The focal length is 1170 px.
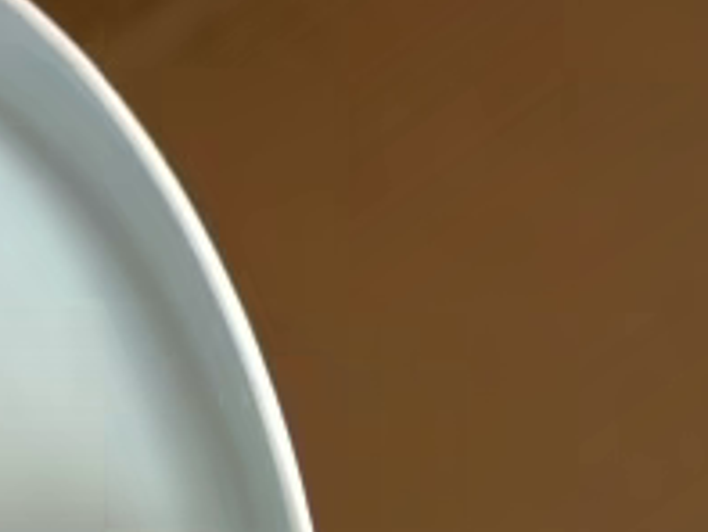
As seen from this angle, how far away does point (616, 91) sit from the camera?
1.681 feet

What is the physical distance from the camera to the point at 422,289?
542mm

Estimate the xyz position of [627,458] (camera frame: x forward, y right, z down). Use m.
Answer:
(0.508, 0.118, 0.083)

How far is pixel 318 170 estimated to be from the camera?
22.15 inches

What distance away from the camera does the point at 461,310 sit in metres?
0.535

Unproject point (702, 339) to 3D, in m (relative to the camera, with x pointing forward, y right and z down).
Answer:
(0.497, 0.147, 0.031)

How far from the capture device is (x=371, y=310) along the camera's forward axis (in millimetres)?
551

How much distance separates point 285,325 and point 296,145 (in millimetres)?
87

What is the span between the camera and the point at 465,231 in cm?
53.5

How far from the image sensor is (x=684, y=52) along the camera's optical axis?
1.650 feet

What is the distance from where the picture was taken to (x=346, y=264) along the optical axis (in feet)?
1.823

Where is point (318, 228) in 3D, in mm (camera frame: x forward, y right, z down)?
(562, -18, -18)

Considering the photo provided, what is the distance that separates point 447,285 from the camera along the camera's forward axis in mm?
538
